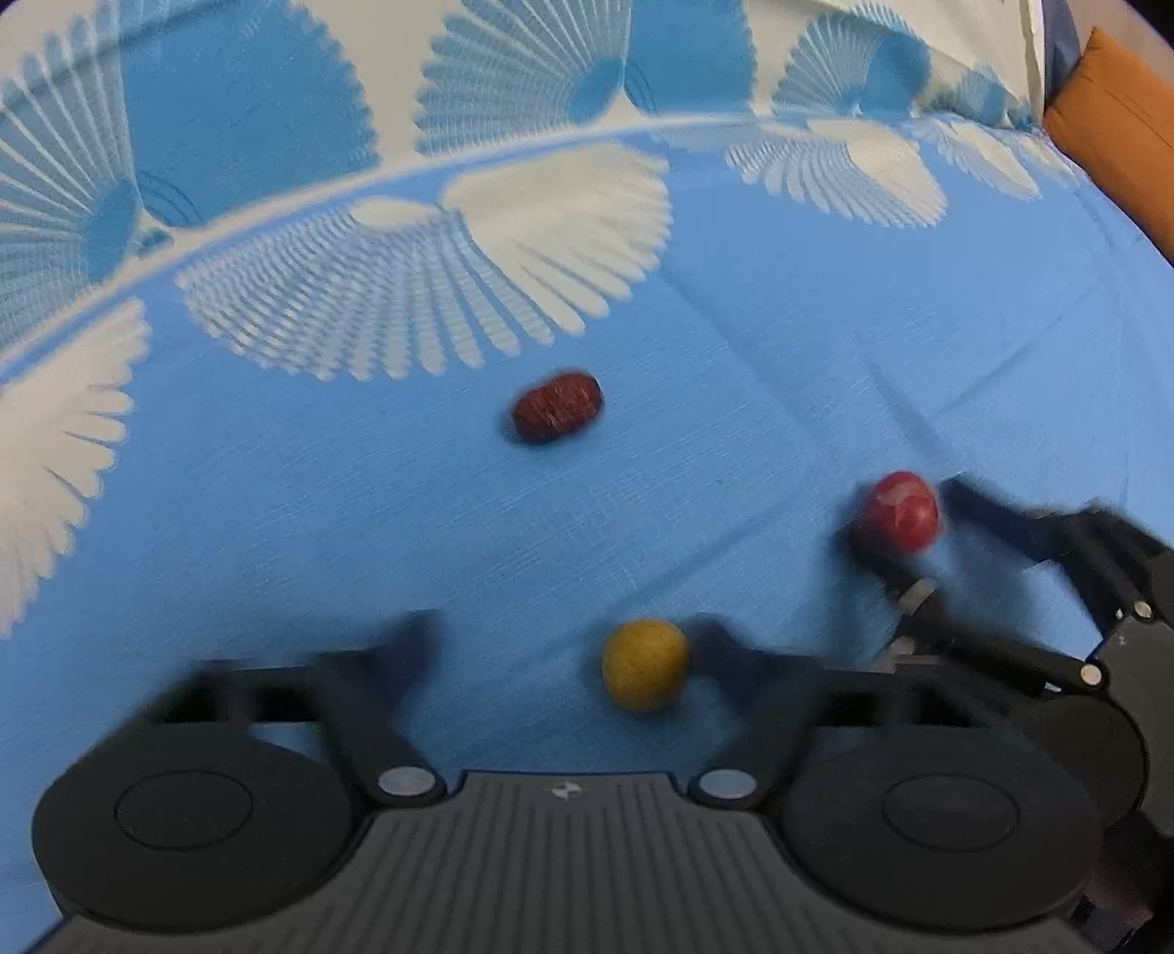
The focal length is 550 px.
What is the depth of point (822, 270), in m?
0.25
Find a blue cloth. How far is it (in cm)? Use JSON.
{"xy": [293, 514], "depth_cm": 17.1}
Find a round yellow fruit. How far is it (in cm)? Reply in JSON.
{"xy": [646, 664], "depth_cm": 13.9}
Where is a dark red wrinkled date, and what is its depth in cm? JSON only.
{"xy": [557, 408], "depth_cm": 17.9}
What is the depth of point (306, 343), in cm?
20.7
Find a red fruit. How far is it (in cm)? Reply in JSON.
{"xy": [899, 514], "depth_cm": 16.5}
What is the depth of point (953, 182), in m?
0.34
